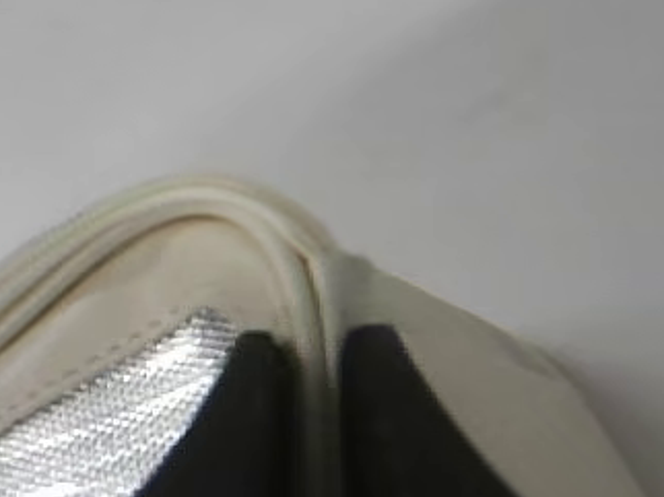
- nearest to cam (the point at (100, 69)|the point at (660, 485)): The point at (660, 485).
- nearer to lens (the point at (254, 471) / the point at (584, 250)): The point at (254, 471).
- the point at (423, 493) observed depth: 84 millimetres.
